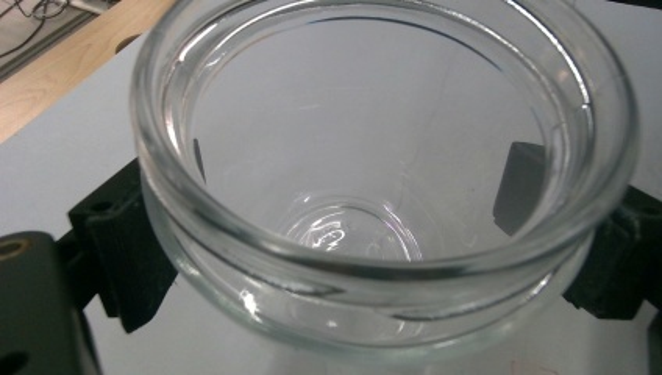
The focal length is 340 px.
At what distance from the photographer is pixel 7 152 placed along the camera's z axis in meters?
0.259

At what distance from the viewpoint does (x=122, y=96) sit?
290mm

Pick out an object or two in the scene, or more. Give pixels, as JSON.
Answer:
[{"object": "jar", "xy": [375, 180]}]

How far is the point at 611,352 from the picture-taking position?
0.183 metres

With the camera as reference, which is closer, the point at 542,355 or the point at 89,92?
the point at 542,355

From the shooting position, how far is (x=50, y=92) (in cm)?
31.8

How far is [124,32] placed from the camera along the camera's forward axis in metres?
0.370

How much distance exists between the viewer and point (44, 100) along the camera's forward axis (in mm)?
312

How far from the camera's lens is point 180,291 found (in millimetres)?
202

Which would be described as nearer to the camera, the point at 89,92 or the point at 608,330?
the point at 608,330

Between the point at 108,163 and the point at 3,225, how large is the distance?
7.3cm

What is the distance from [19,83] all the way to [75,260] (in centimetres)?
37.5

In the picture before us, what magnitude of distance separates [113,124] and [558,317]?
1.119 ft

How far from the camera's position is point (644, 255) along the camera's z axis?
0.226 ft

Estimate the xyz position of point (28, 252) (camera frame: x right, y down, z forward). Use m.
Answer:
(-0.060, 0.013, 0.067)

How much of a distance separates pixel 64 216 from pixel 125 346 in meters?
0.106

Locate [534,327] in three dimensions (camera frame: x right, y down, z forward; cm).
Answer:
(11.5, 7.9, 19.0)

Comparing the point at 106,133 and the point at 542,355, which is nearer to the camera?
the point at 542,355
